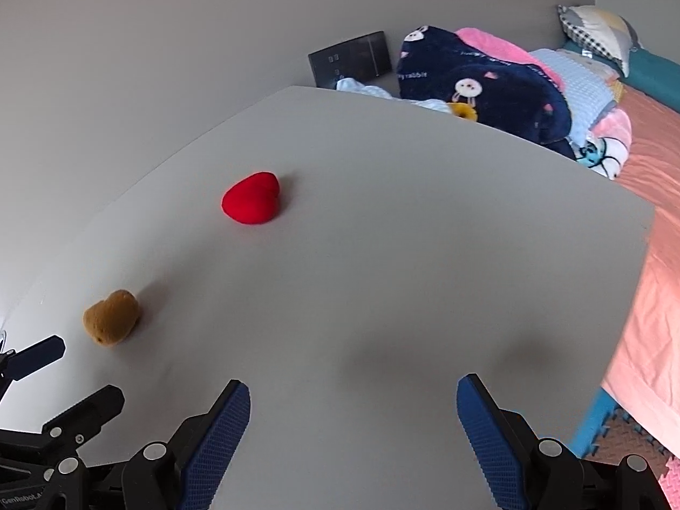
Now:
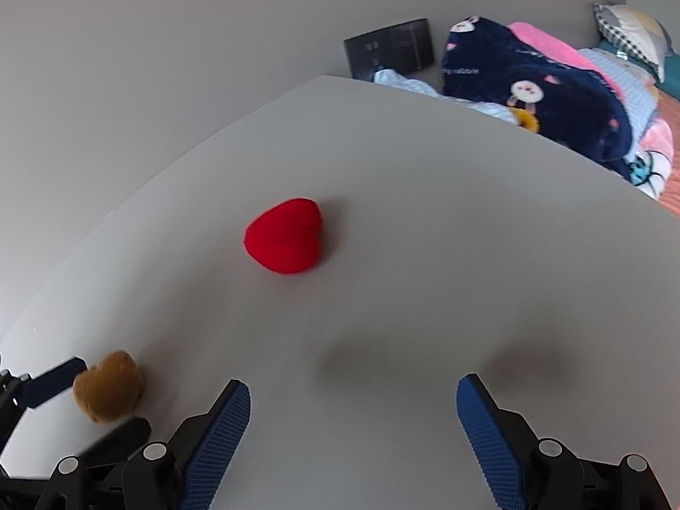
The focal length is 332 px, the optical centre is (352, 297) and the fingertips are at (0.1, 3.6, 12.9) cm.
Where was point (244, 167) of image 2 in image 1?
[223, 158]
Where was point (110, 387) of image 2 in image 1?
[115, 311]
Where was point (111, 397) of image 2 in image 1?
[116, 320]
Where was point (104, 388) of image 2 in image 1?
[111, 312]
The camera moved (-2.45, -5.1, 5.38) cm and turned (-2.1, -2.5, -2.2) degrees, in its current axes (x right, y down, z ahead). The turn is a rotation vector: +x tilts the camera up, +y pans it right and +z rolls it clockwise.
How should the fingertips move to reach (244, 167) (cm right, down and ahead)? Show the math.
Same point in image 1: (223, 158)
Lens distortion: too large to triangulate
Estimated depth ~ 25.8 cm
Right of the camera ~ -9.3 cm
Down from the camera ~ -11.2 cm
Offset = (right, down, depth) - fingertips = (-9.3, -11.2, 25.8) - (0.1, 3.6, 12.9) = (-9.4, -14.8, 12.9) cm
Between the fingers? no
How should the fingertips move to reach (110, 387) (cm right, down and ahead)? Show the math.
Same point in image 1: (115, 311)
Lens distortion: too large to triangulate
Estimated depth ~ 13.7 cm
Right of the camera ~ -12.8 cm
Down from the camera ~ 4.8 cm
Offset = (right, down, depth) - fingertips = (-12.8, 4.8, 13.7) - (0.1, 3.6, 12.9) = (-12.9, 1.2, 0.8) cm
Between the fingers? no
